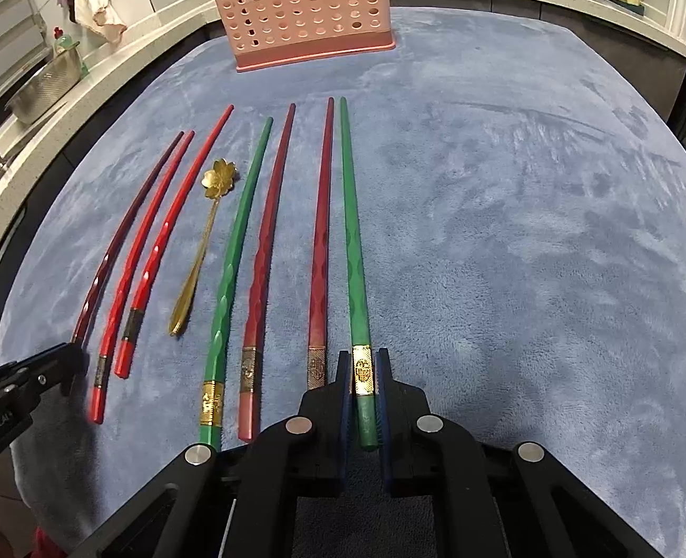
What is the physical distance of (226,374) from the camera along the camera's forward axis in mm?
136

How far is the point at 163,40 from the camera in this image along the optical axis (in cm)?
46.6

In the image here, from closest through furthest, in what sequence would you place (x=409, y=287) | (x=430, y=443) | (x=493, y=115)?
1. (x=430, y=443)
2. (x=409, y=287)
3. (x=493, y=115)

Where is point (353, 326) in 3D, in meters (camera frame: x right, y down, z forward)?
(0.004, 0.019, 0.134)

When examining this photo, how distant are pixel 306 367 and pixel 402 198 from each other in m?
0.100

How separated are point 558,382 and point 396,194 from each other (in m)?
0.123

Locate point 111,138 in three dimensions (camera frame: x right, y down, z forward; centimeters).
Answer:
(-30.5, -18.0, 31.7)

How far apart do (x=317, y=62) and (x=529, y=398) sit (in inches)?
13.66

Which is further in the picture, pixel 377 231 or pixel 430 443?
pixel 377 231

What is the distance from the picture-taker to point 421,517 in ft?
0.303

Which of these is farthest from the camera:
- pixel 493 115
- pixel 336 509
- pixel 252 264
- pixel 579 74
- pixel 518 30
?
pixel 518 30

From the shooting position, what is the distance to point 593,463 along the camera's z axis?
0.085 meters

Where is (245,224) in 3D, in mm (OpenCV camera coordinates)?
(-55, -31, 178)

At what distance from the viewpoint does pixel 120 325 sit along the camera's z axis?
0.162 m

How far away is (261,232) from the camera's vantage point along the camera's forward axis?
171mm

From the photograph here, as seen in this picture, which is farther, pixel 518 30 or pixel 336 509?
pixel 518 30

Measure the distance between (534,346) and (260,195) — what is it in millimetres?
168

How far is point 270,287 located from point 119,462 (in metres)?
0.128

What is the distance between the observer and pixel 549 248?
13.7 cm

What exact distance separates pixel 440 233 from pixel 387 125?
10.1 centimetres

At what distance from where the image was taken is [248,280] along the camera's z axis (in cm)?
15.9

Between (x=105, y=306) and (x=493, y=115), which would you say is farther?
(x=493, y=115)

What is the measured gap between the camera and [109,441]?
0.415ft
